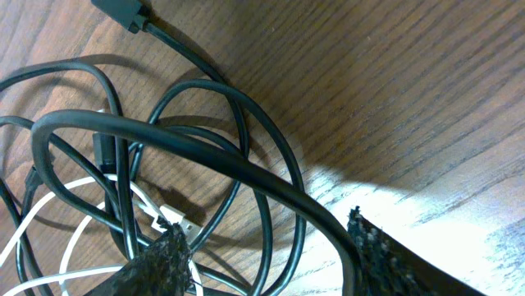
[request] TCP to the plug located at (128,11), side/vertical/depth components?
[reply] Seen from the gripper's frame, the fingertips reach the plug located at (128,11) by moving 65 millimeters left, 77 millimeters up and 72 millimeters forward.
